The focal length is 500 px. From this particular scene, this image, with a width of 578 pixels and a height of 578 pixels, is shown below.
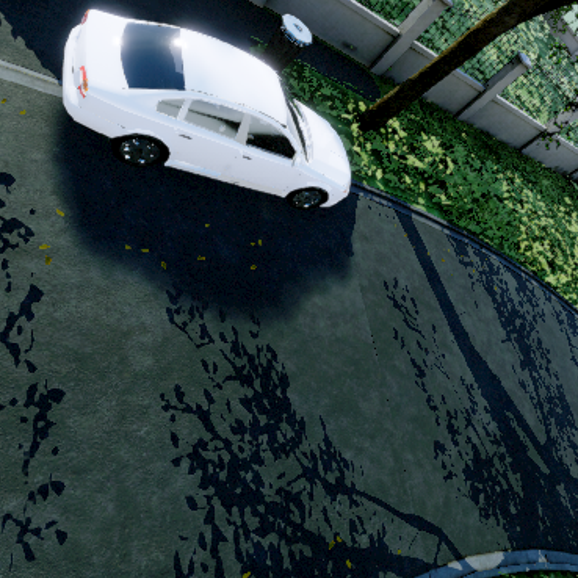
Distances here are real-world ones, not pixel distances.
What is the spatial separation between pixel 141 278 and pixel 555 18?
120 feet

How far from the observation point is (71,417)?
17.6 feet

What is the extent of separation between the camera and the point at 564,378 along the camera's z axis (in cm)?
1136

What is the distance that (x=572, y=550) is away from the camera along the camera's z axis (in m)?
8.73

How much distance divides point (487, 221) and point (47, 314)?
413 inches

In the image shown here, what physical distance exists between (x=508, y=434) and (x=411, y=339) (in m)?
2.74

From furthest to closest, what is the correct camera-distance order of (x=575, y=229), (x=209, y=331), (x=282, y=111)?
1. (x=575, y=229)
2. (x=282, y=111)
3. (x=209, y=331)

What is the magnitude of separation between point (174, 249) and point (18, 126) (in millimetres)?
2292

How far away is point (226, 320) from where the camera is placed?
685 centimetres

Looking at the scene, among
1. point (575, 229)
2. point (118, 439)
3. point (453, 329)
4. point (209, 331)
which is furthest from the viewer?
point (575, 229)

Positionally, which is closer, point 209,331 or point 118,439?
point 118,439

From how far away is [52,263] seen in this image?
5.95 meters

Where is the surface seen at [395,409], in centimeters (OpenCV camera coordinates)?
(172, 189, 782)

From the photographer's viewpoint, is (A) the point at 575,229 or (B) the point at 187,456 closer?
(B) the point at 187,456

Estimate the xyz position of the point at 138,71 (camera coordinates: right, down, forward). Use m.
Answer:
(-1.83, -2.75, 6.52)

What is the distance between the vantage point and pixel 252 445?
20.6ft

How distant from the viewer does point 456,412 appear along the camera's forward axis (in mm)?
8592

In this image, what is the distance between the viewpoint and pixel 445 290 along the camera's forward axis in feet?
33.2

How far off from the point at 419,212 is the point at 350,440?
584cm

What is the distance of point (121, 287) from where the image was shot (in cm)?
626

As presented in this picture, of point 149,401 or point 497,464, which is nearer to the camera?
point 149,401

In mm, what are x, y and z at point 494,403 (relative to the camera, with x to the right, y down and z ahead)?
(4001, 2208, 9330)

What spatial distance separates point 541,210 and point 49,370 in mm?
14823
